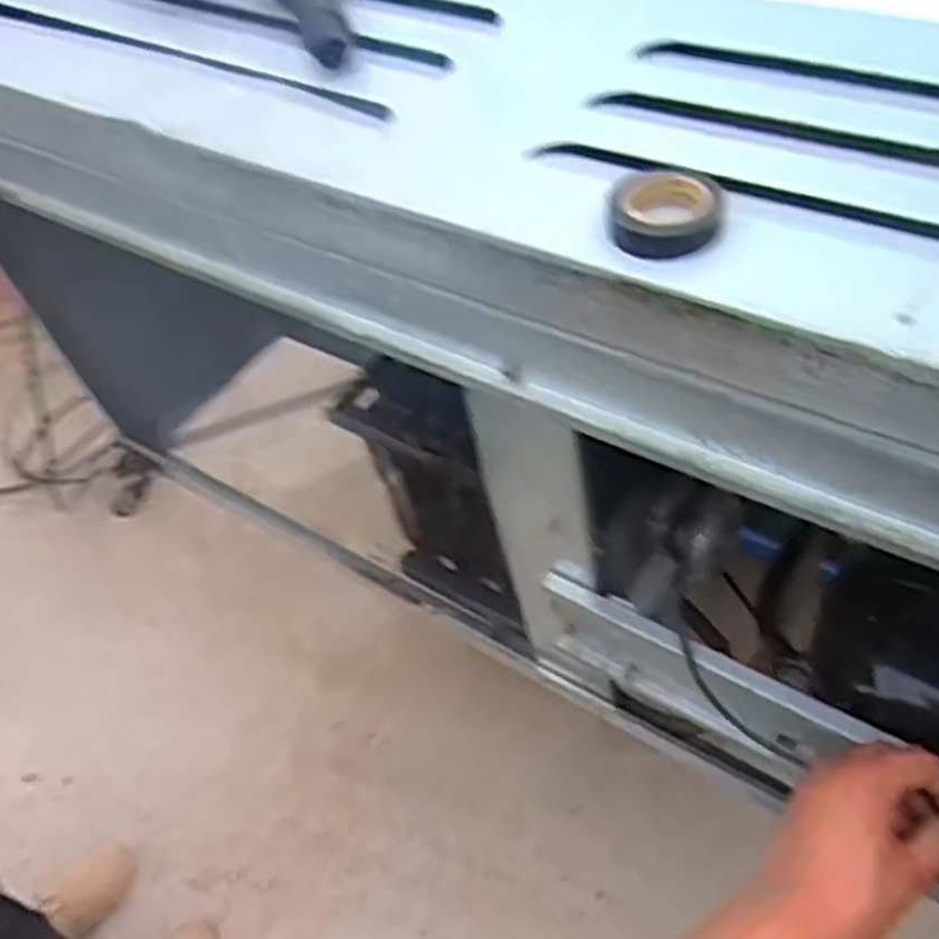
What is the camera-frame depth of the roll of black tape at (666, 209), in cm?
44.8
